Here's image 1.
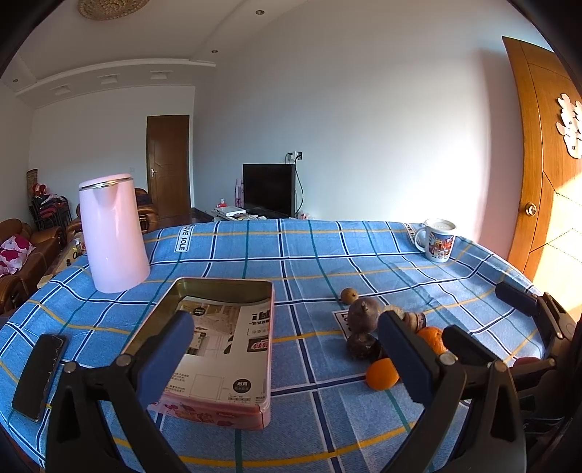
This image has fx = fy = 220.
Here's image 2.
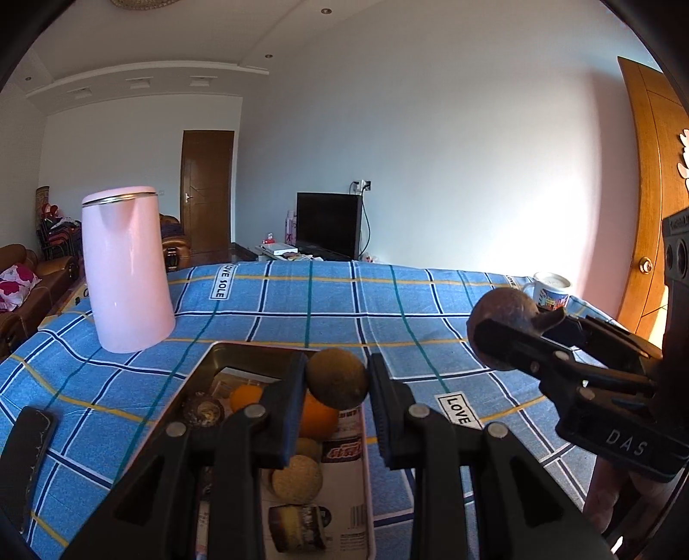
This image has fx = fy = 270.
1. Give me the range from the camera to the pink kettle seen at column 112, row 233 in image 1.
Roughly 1.0 feet
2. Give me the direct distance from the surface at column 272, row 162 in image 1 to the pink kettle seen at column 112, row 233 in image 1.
Roughly 6.4 feet
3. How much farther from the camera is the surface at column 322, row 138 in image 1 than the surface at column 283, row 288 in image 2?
3.6 feet
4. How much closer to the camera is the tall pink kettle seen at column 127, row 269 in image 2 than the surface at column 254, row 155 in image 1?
6.7 feet
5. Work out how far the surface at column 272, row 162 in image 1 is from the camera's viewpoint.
Roughly 6.8 feet
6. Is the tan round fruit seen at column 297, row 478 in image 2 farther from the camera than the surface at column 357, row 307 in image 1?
No
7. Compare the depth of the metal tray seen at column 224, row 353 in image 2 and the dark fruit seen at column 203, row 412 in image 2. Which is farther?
The metal tray
